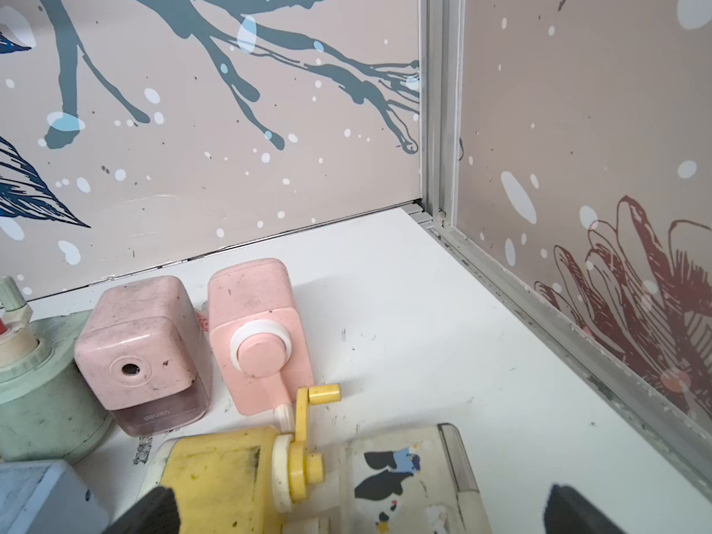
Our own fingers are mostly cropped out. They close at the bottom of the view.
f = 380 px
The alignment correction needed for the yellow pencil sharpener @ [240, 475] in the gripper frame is 0.058 metres left and 0.063 metres down.
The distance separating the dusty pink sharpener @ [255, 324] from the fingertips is 0.140 metres.
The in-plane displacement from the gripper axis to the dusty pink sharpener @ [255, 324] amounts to 0.063 metres left and 0.025 metres down.
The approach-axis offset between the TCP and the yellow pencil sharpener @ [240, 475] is 0.059 metres.
